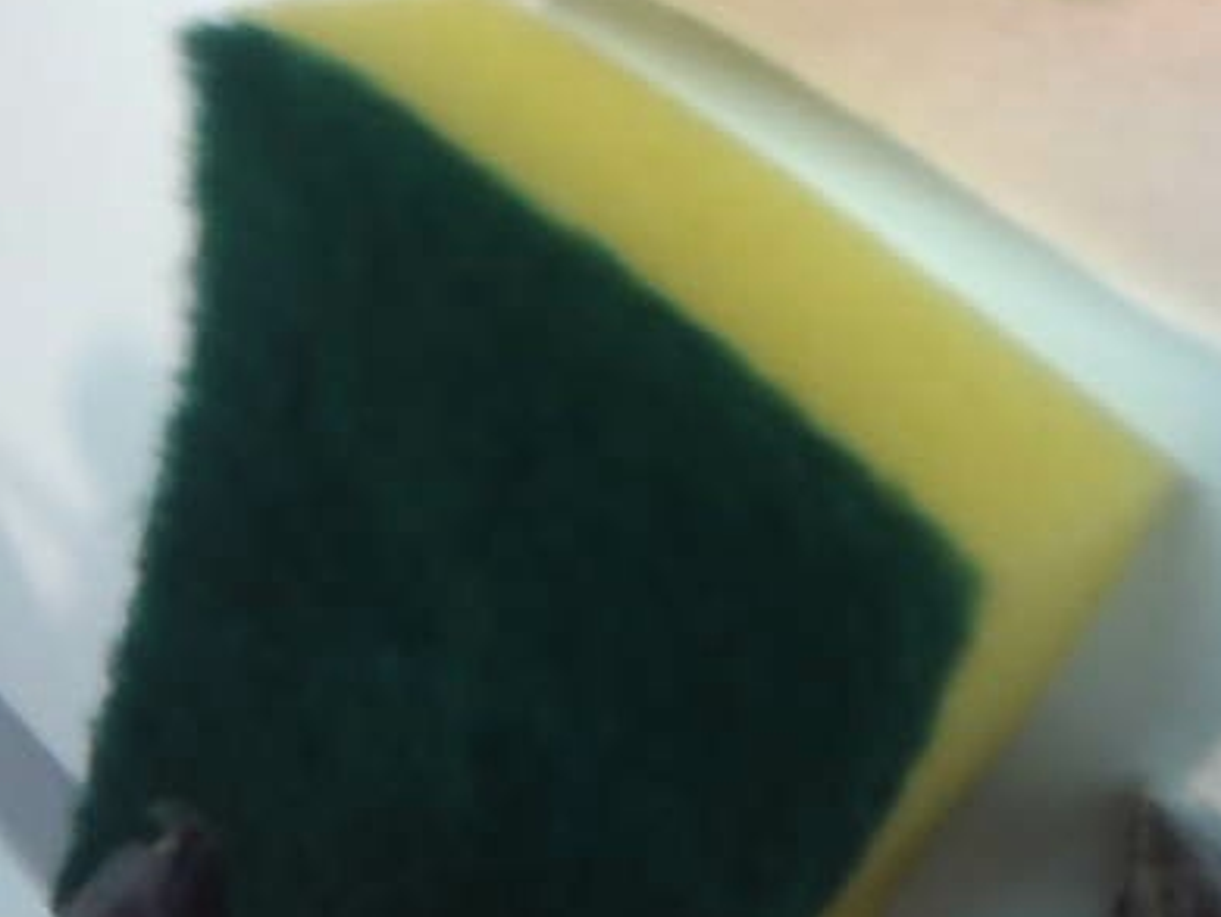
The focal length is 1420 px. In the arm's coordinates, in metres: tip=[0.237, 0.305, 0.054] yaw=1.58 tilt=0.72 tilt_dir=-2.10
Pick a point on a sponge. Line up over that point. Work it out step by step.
Sponge: pixel (521, 568)
Spot straight below the gripper: (683, 831)
Offset right in the picture ≈ -0.014 m
Offset up in the picture ≈ 0.016 m
Picture right, in the arm's axes = (cos(yaw), sin(yaw)) = (cos(1.58), sin(1.58)) = (-0.009, 1.000)
Picture up, in the arm's axes = (-sin(yaw), cos(yaw)) = (-1.000, -0.009)
Move = offset right × picture right + offset up × picture up = -0.014 × (-0.009, 1.000) + 0.016 × (-1.000, -0.009) = (-0.016, -0.014) m
New position = tip + move = (0.237, 0.305) + (-0.016, -0.014) = (0.221, 0.291) m
Length of the move = √((-0.016)² + (-0.014)²) = 0.021 m
Already lined up (within 0.02 m)? 0.021 ≥ 0.02, so no
